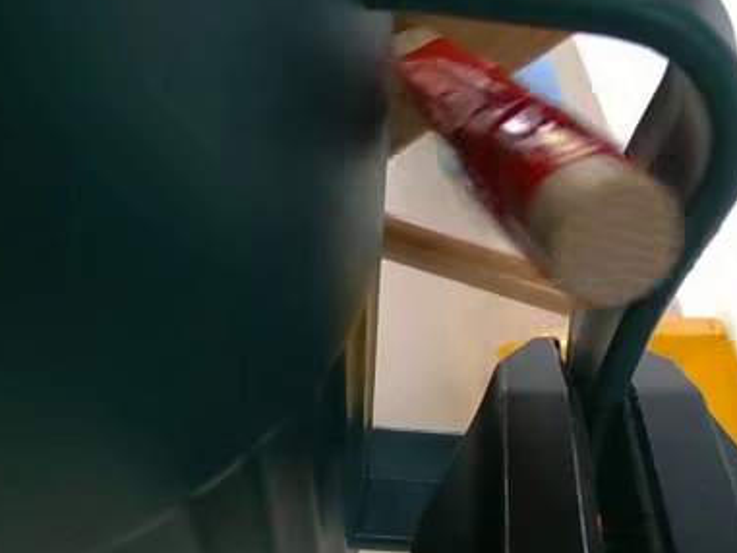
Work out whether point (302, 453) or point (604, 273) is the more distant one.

point (302, 453)

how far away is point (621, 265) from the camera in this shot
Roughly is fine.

2 in

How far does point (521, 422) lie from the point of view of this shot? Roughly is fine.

3 in

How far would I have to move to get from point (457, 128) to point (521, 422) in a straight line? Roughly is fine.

1 in

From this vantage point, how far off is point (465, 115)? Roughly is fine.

3 in

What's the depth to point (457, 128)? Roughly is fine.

3 in

